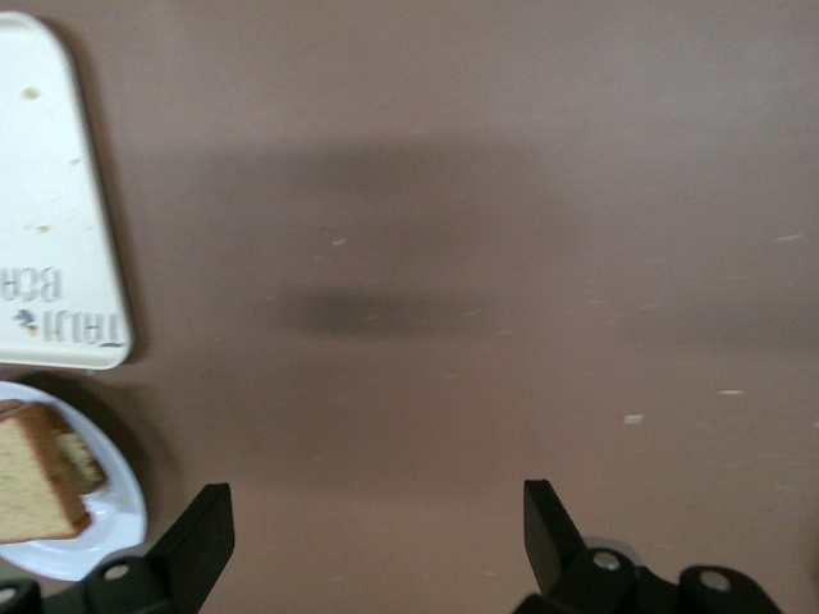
**What is the distance that the fingertips are from the plate at [115, 505] in centimeters? Answer in a sentence.**
Measured from the fingertips, the plate at [115, 505] is 40.0 cm away.

**what in-plane offset gets the end effector aligned with the slice at [41, 504] in the wrist cam view
(in centimeters) Answer in a sentence.**
The in-plane displacement between the gripper axis and the slice at [41, 504] amounts to 28.4 cm left and 12.3 cm down.

